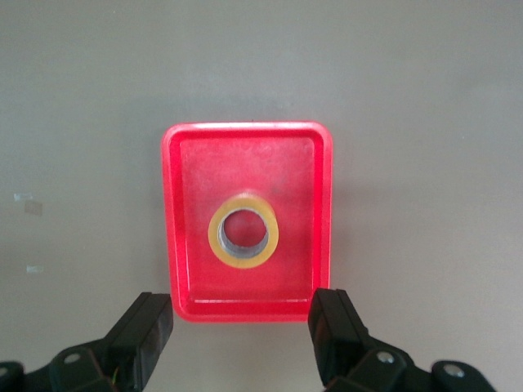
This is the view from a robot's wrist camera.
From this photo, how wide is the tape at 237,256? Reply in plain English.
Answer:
Around 117 mm across.
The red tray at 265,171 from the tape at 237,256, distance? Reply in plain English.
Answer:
Looks like 146 mm.
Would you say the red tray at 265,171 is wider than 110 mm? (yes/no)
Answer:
yes
